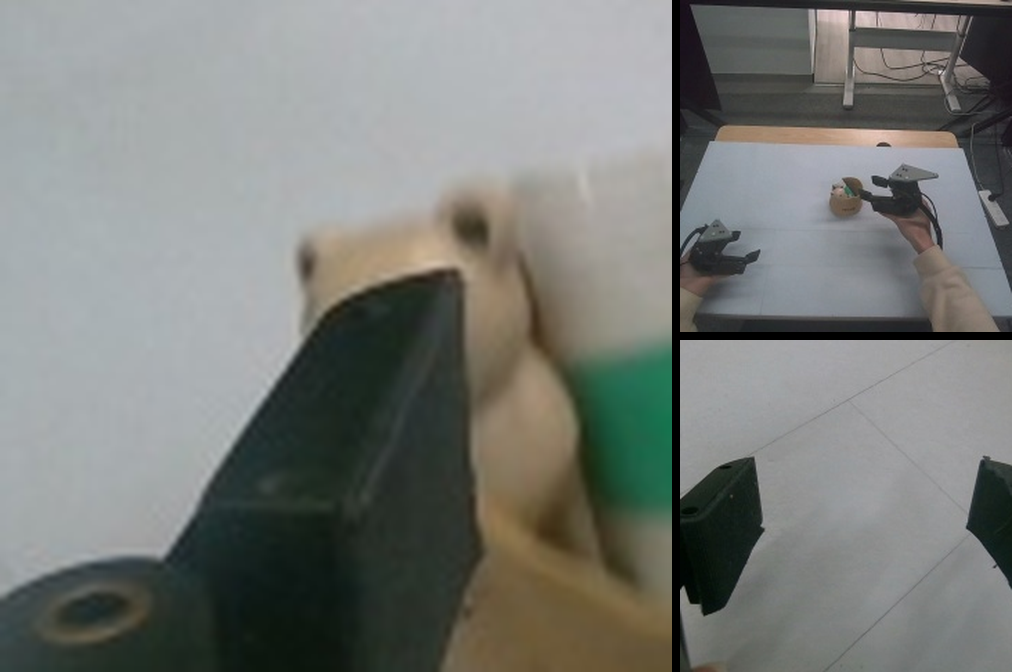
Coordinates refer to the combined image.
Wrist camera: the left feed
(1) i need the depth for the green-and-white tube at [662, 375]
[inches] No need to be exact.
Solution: 6 in or so.
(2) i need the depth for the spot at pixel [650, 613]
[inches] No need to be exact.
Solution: 6 in or so.
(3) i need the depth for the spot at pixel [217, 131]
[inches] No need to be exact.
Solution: 15 in or so.
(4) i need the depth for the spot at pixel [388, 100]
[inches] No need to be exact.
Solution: 15 in or so.
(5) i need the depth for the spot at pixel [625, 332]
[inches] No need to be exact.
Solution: 6 in or so.
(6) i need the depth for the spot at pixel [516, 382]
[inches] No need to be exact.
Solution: 6 in or so.
